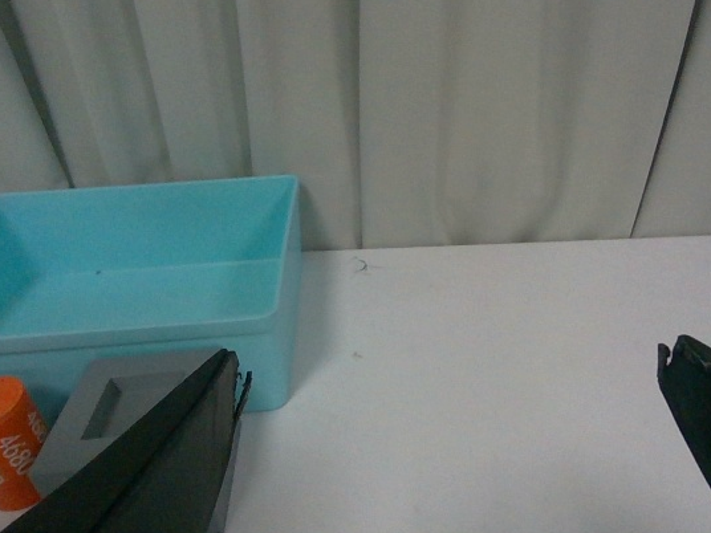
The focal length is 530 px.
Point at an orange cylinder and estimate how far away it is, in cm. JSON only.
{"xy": [4, 439], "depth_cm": 32.4}
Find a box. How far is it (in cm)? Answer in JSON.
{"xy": [122, 336], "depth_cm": 35.7}
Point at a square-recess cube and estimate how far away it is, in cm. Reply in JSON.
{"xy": [122, 399], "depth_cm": 34.8}
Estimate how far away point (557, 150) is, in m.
0.565
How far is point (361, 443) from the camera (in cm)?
39.3
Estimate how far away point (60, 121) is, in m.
0.539
